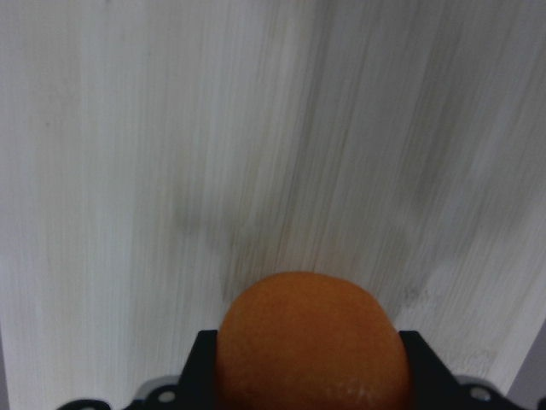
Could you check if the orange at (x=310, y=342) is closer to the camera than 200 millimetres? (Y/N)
Y
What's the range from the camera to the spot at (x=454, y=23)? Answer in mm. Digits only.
133
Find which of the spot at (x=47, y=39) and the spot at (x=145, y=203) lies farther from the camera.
spot at (x=145, y=203)
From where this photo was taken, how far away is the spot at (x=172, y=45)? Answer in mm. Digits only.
131
